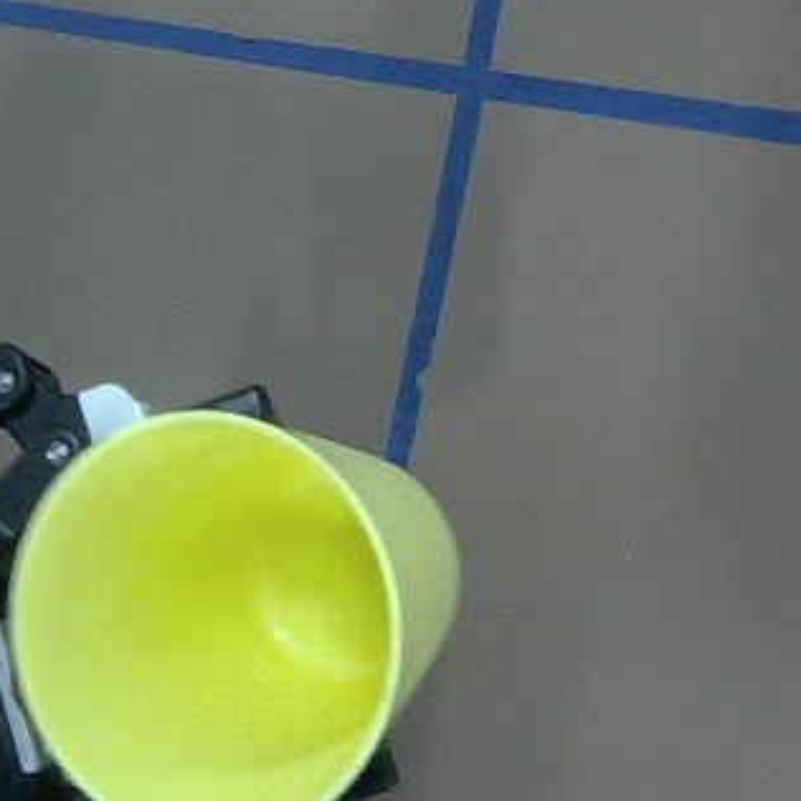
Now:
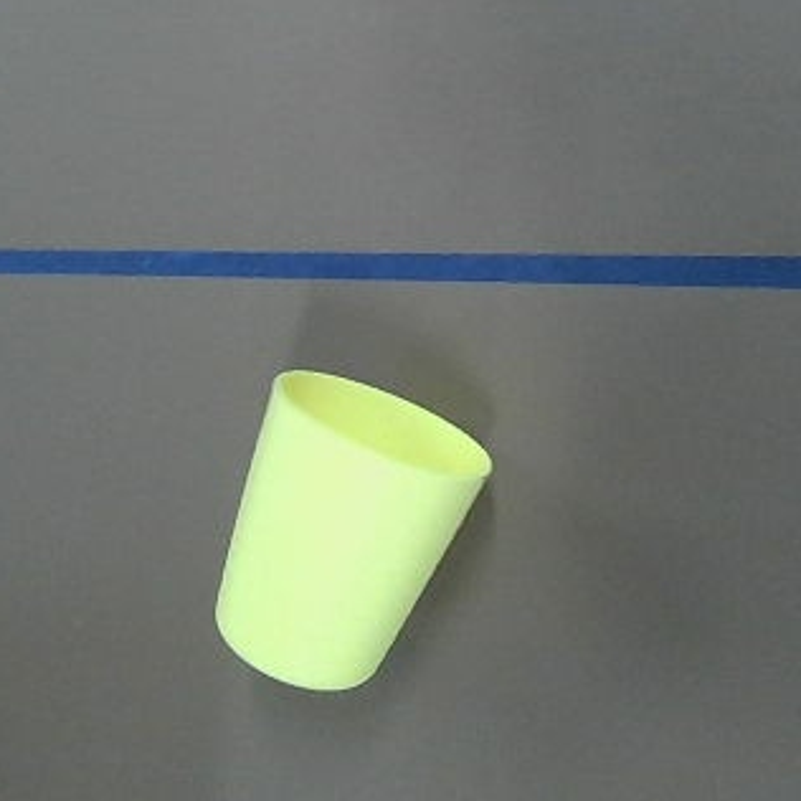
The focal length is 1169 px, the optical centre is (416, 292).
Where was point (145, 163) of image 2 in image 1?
out of view
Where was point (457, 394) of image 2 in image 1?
out of view
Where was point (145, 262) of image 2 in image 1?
[799, 127]
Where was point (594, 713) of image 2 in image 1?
out of view
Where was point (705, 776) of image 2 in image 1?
out of view
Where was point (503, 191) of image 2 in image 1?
out of view
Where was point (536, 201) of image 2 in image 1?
out of view
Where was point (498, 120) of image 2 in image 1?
out of view
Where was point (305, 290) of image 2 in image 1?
out of view
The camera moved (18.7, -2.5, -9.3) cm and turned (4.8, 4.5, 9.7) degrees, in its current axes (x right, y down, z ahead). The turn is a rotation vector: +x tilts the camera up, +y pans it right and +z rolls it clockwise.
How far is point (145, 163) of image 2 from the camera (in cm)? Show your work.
Same point in image 1: out of view, so can't triangulate
Estimated depth: about 46.1 cm
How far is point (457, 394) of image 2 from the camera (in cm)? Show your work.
Same point in image 1: out of view, so can't triangulate
Estimated depth: about 41.2 cm
